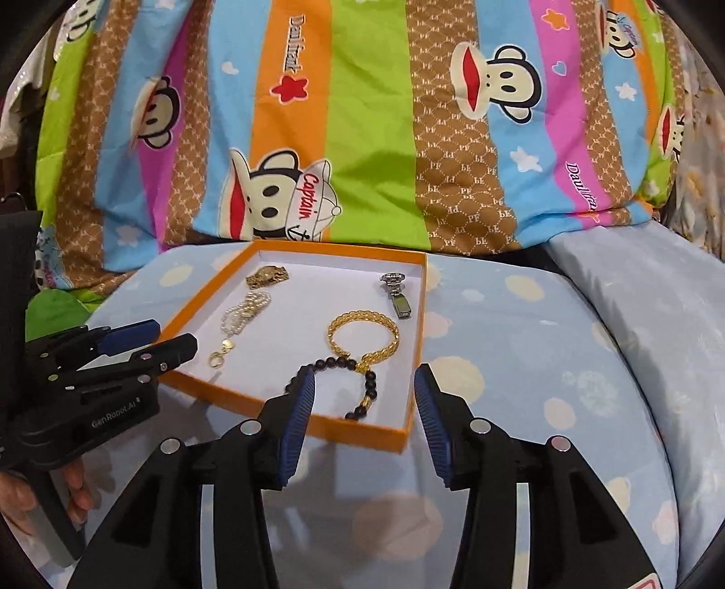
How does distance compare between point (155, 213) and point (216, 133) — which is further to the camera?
point (155, 213)

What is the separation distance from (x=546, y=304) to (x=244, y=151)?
0.49 metres

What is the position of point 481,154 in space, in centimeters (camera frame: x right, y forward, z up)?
(19.4, 38.5, 24.8)

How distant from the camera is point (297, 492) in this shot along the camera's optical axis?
0.13 m

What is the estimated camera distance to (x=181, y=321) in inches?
8.41

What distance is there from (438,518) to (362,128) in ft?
1.62

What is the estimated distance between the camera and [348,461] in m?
0.15

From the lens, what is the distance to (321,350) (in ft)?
0.74

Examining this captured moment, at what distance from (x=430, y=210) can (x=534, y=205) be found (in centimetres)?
17.0

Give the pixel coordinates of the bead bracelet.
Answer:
[358, 385]

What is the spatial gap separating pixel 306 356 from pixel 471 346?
0.449ft

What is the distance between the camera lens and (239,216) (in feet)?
1.41

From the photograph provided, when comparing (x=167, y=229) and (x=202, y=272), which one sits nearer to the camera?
(x=202, y=272)

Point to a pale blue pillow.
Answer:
(657, 317)

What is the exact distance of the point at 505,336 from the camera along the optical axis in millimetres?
232

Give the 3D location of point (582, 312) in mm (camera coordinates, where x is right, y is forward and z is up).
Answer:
(253, 254, -8)

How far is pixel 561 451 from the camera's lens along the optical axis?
58 mm

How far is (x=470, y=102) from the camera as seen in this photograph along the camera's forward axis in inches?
15.12

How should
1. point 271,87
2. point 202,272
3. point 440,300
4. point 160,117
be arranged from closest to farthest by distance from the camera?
1. point 440,300
2. point 202,272
3. point 271,87
4. point 160,117
